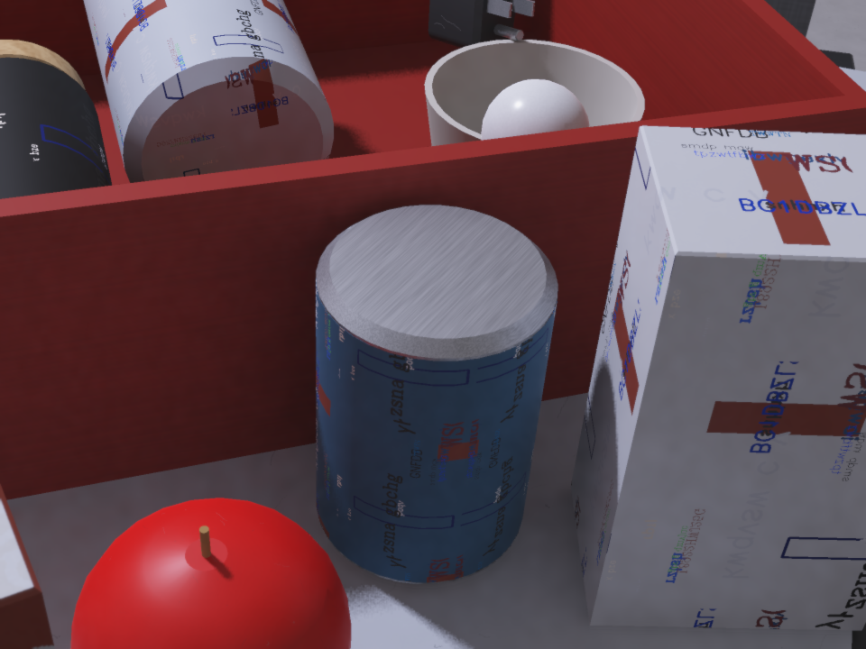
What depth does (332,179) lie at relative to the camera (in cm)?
39.8

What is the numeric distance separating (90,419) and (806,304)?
0.242 m

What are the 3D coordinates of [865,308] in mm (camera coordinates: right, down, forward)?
(114, -4, 329)

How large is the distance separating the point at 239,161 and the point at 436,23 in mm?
131

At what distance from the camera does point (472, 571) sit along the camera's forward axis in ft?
1.388

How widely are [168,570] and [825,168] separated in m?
0.212

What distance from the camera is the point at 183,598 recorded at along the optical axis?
1.078 feet

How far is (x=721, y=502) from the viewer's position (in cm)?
37.7

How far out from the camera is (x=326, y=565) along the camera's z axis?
356 mm

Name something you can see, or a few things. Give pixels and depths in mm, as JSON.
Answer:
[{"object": "box", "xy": [731, 388], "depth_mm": 347}]

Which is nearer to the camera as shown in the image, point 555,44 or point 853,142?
point 853,142

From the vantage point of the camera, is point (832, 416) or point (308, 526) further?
point (308, 526)

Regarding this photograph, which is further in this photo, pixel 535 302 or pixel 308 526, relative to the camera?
pixel 308 526

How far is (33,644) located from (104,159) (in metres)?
0.339

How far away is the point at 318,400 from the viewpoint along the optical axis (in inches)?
15.80

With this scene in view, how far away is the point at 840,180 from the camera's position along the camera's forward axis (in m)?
0.346

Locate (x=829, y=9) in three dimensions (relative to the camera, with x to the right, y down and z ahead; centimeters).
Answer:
(72.7, -57.8, 229.8)

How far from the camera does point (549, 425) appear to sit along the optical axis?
48.8 centimetres
